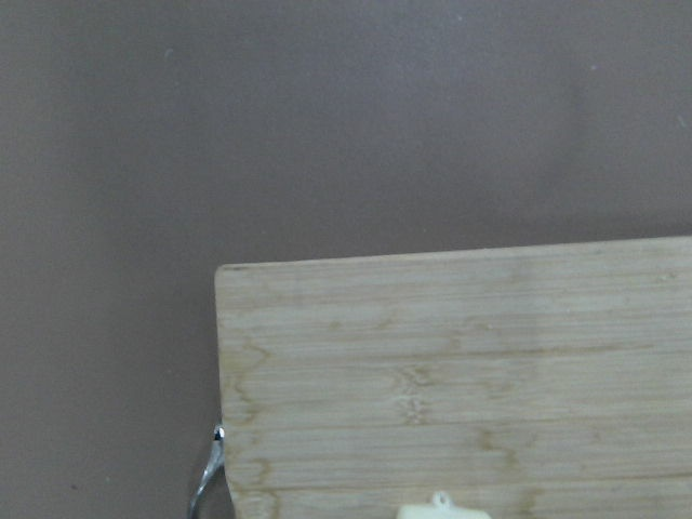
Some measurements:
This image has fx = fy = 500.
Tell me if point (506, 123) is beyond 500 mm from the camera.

nope

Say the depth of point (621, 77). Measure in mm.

about 202 mm

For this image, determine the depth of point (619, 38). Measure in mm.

about 203 mm

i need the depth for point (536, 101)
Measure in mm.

about 204 mm

